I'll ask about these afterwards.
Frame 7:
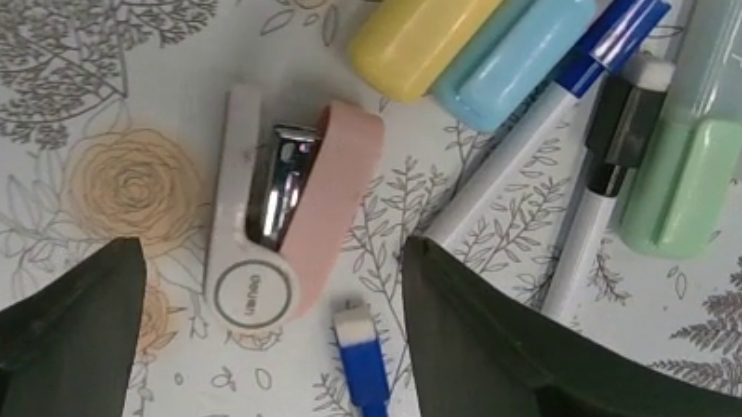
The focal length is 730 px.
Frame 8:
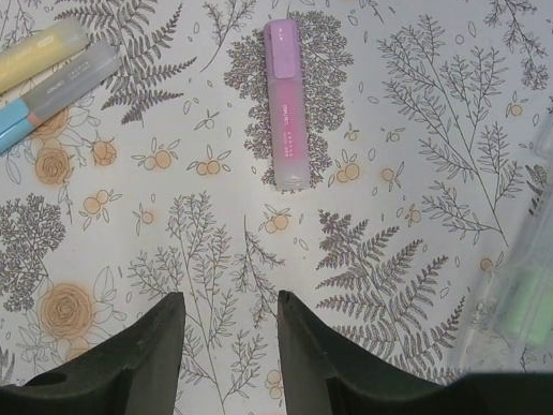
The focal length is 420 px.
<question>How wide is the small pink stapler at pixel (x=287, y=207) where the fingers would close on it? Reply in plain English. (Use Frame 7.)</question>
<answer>Width-wise, the small pink stapler at pixel (x=287, y=207) comes in at 4 cm.</answer>
